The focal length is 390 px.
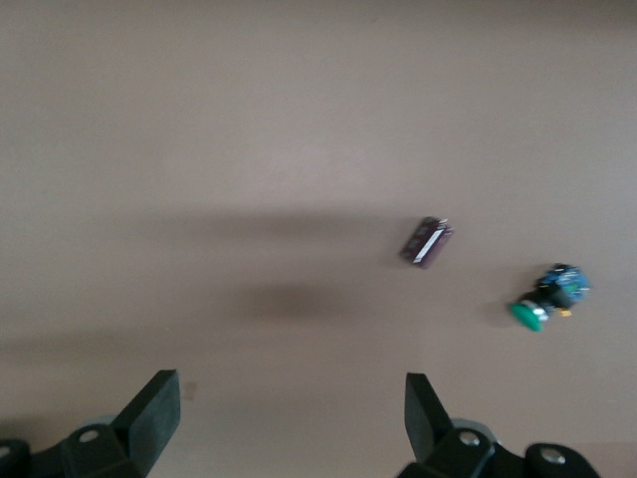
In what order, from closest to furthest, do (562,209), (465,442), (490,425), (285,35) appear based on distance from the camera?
1. (465,442)
2. (285,35)
3. (562,209)
4. (490,425)

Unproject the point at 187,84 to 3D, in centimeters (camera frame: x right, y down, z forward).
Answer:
(-13.6, -16.0, 39.2)

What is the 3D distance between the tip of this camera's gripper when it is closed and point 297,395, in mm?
304

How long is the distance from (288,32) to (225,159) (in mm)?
144

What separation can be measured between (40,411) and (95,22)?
0.424 meters

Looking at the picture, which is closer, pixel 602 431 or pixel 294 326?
pixel 294 326

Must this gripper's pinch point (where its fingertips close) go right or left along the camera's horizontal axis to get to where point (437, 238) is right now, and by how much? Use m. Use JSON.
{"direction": "right", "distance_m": 0.132}

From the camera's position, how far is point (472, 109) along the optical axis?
40.7 centimetres

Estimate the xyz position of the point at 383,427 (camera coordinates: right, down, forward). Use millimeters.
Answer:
(74, 221, 453)

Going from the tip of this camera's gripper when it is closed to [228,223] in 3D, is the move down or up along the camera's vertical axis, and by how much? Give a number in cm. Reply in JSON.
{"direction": "up", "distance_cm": 7.8}

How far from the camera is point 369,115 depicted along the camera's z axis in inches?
15.89

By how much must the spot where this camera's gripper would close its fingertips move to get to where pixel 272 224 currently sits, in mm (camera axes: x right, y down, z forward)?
(-42, -77, 251)

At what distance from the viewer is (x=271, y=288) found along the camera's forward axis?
424 millimetres

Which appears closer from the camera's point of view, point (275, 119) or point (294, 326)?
point (275, 119)

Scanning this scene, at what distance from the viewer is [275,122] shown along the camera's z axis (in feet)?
1.315

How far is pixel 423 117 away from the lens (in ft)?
1.332

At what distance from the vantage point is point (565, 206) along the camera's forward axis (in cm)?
42.6

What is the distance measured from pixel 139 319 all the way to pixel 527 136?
1.533 ft

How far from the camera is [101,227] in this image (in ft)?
1.338

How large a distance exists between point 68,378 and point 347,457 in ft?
1.094

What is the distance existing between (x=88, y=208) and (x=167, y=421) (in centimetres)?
34.1

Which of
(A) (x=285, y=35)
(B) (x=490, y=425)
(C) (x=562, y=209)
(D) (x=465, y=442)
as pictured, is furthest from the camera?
(B) (x=490, y=425)

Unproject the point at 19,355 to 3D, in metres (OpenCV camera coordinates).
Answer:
(-0.333, 0.127, 0.422)

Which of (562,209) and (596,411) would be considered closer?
(562,209)

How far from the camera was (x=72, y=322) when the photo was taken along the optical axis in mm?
420

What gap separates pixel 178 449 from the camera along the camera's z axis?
44.6cm

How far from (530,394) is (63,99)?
61.2 cm
